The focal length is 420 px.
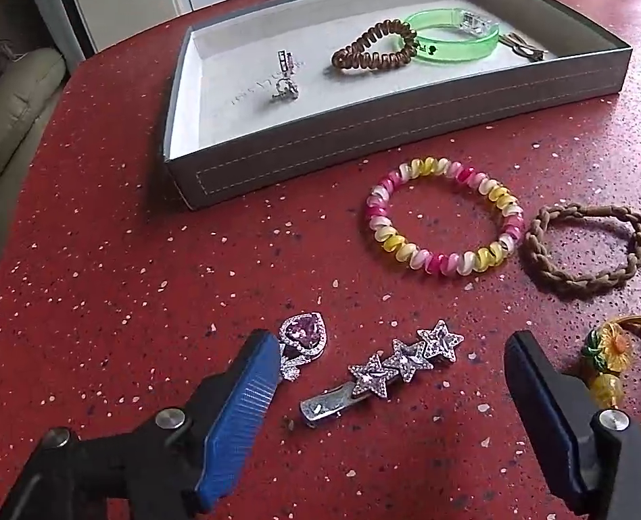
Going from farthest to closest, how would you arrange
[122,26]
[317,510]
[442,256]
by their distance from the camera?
[122,26]
[442,256]
[317,510]

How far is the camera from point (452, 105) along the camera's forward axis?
198mm

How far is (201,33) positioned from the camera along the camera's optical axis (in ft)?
1.06

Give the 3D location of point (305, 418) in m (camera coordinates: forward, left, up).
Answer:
(0.143, 0.007, -0.057)

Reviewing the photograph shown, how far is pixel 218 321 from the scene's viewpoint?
176mm

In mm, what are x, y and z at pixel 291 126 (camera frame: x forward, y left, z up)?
(189, 15, 62)

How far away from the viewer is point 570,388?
78 mm

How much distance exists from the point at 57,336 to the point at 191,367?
0.306 ft

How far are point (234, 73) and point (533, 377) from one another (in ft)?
1.00

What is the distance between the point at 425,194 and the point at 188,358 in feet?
0.43

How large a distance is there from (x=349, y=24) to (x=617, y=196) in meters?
0.27

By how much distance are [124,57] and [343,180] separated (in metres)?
0.38

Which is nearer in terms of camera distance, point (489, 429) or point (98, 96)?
point (489, 429)

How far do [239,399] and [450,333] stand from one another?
85mm

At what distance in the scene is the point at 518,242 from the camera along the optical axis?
0.541 ft

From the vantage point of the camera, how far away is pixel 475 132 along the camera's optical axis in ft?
0.70

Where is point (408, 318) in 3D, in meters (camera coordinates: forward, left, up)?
(0.158, -0.034, -0.023)

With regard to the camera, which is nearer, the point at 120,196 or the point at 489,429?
the point at 489,429

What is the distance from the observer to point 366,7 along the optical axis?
1.095ft

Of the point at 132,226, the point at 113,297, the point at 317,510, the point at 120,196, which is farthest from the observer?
the point at 120,196

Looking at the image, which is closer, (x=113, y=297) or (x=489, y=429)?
(x=489, y=429)

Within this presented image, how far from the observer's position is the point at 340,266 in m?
0.18

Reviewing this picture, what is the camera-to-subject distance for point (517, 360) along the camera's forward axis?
0.318 feet
